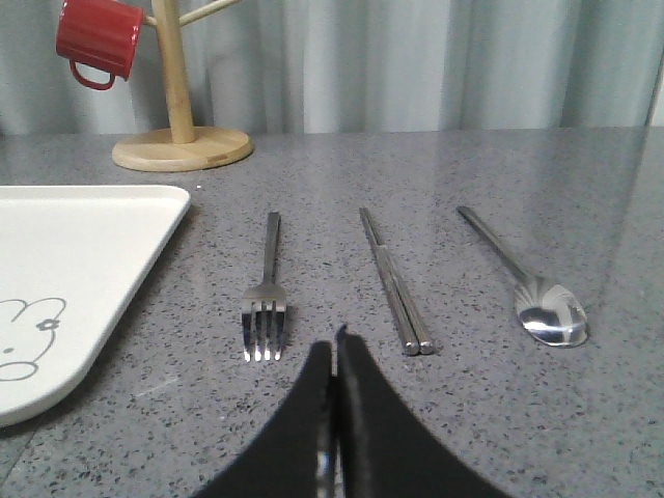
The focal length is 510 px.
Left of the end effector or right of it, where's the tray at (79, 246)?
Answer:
The tray at (79, 246)? left.
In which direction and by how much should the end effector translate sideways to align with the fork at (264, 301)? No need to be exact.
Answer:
4 cm left, approximately.
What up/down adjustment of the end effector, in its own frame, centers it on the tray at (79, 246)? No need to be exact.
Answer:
It's 6 cm down.
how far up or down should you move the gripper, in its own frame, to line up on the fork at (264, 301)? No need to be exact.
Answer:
The gripper should go 6 cm down.
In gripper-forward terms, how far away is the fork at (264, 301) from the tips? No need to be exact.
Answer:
14 cm along the approach axis.
